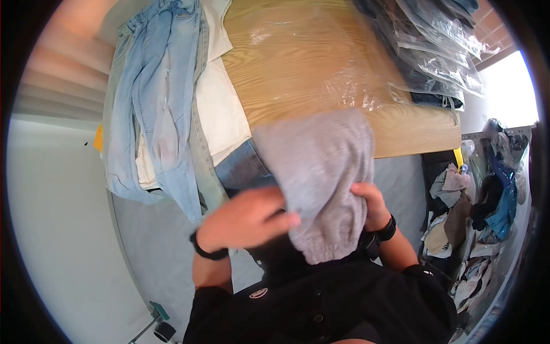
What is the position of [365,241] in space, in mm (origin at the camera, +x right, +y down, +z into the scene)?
(164, 141, 276)

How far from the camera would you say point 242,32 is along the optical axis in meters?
0.361

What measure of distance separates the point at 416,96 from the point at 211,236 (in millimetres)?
506

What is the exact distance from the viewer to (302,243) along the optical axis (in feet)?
0.771

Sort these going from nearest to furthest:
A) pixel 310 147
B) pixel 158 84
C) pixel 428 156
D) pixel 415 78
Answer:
pixel 310 147, pixel 415 78, pixel 158 84, pixel 428 156

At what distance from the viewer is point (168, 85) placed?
1.159 feet

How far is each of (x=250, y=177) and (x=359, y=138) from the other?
0.223 metres

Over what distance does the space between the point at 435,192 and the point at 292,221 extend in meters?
1.216

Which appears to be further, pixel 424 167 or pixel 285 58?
pixel 424 167

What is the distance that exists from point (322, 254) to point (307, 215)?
0.229 feet

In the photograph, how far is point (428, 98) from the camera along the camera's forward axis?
0.297m

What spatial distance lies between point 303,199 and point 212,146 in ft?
0.760

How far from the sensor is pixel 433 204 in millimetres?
847

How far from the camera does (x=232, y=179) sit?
354mm

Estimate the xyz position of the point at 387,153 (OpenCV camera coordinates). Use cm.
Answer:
(23.5, -2.7, 32.4)

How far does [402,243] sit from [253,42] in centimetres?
56.6

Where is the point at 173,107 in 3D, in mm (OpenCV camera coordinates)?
(-244, -137, 344)

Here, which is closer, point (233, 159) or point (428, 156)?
point (233, 159)

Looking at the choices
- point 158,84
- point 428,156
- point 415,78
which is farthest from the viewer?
point 428,156

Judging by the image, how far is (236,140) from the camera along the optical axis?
348mm

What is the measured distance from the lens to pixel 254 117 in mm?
357

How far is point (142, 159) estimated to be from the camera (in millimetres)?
364

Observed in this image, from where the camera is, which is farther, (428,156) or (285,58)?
(428,156)
